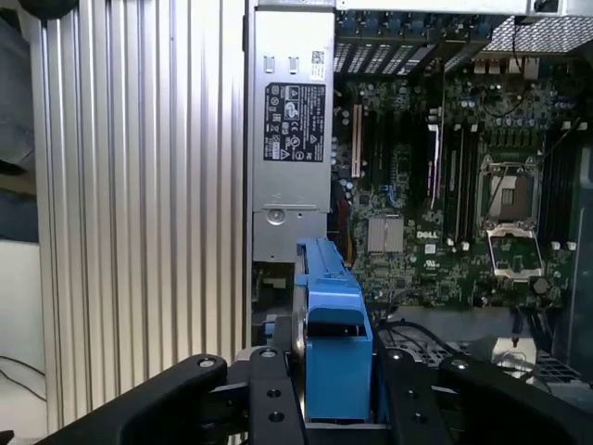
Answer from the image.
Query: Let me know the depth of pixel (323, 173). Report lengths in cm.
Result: Approximately 31.1 cm.
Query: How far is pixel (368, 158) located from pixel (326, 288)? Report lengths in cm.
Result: Looks like 35.5 cm.
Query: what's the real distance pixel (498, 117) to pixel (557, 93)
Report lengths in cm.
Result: It comes to 8.1 cm.
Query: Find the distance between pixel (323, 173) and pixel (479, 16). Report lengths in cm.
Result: approx 18.4 cm
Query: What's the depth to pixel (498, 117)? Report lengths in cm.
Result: Its depth is about 44.9 cm.
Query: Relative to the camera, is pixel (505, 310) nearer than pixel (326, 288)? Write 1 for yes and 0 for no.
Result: 0
